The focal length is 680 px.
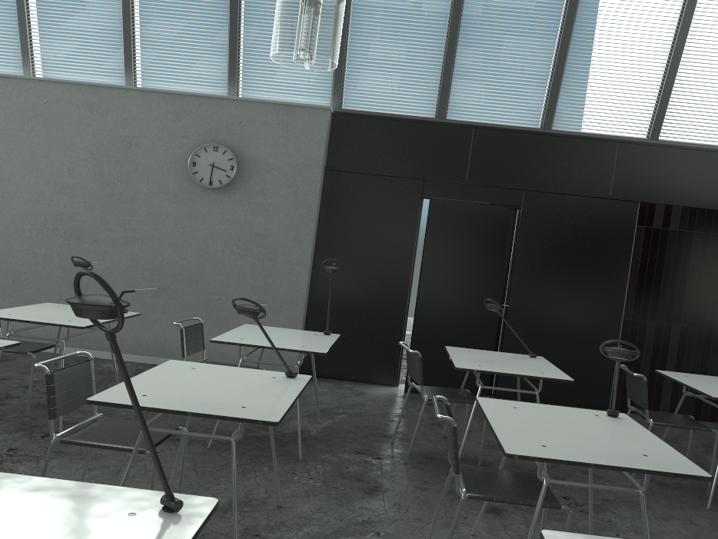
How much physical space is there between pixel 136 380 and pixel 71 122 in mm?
4361

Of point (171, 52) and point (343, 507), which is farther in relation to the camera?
point (171, 52)

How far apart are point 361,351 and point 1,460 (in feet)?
11.4

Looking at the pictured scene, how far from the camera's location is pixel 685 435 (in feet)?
18.8

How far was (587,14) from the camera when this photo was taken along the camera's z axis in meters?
5.99

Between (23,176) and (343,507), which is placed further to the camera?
(23,176)

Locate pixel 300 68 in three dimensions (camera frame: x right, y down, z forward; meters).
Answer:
(-0.33, -1.13, 3.84)

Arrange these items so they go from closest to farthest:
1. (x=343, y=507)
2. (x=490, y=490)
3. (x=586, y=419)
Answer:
(x=490, y=490)
(x=586, y=419)
(x=343, y=507)

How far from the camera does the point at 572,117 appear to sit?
627 centimetres

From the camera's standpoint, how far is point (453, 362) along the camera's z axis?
4159 mm

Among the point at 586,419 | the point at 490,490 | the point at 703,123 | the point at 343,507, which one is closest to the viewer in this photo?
the point at 490,490

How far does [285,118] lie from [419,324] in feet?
7.40

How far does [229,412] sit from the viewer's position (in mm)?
2476

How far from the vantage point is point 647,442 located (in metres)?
2.66

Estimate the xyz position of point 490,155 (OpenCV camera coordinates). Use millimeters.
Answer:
(1227, -1065, 6358)

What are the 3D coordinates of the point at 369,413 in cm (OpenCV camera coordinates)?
(8, 113, 537)

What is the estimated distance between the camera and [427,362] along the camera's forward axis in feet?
20.6

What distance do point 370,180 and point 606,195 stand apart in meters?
2.21

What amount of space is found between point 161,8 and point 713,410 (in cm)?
634

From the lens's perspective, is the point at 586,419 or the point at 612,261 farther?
the point at 612,261

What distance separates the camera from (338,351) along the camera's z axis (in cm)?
652

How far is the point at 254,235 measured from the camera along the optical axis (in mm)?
6294

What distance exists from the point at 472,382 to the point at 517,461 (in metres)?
1.98
